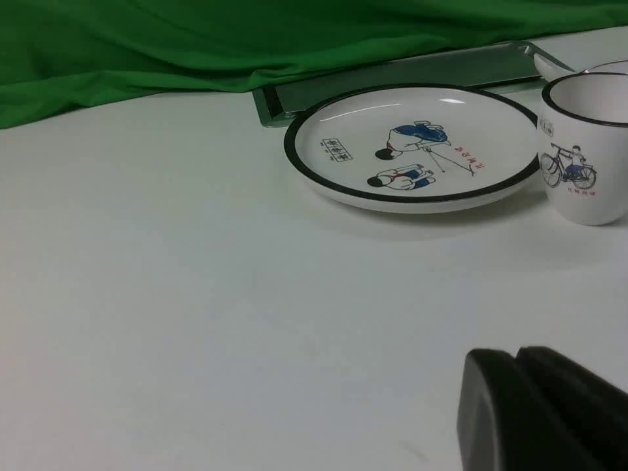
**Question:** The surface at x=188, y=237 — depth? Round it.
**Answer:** 15 inches

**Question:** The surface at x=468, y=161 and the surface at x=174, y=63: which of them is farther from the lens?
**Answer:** the surface at x=174, y=63

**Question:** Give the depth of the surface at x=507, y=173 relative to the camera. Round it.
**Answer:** 16 inches

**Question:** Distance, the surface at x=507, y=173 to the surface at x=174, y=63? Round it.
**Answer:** 13 inches

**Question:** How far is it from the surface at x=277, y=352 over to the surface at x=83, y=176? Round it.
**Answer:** 10 inches

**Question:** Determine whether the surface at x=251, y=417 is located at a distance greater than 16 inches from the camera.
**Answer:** no

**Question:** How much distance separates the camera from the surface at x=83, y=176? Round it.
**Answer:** 18 inches

